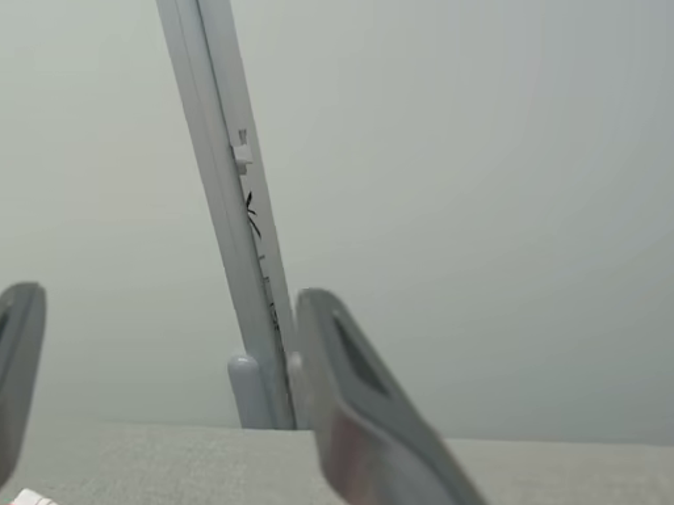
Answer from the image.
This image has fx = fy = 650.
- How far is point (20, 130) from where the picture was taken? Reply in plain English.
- The camera is separated from point (20, 130) by 66.3 centimeters.
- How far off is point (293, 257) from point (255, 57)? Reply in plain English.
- The distance of point (255, 57) from point (293, 257) is about 20.6 centimeters.
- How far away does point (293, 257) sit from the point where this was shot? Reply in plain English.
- The picture puts point (293, 257) at a depth of 68.0 centimeters.
